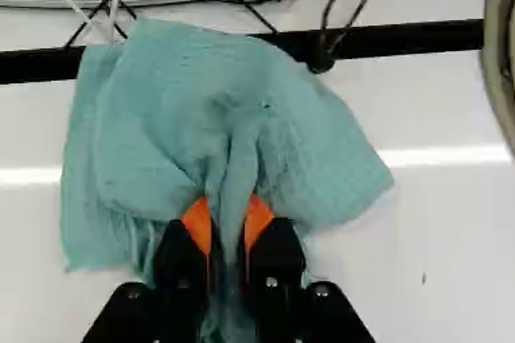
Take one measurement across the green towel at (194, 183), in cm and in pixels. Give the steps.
Actual size ~ 14.9 cm
Endpoints: (137, 271), (281, 52)
Apparent size = sqrt((281 - 137)**2 + (271 - 52)**2) = 262 px
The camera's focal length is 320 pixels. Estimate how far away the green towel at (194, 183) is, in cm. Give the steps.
Distance from the camera = focal length * actual size / apparent size = 320 * 14.9 / 262 = 18.2 cm
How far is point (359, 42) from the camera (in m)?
0.258
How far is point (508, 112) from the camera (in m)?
0.230
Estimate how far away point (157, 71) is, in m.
0.183
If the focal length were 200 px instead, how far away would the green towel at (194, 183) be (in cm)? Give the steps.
Distance from the camera = focal length * actual size / apparent size = 200 * 14.9 / 262 = 11.4 cm
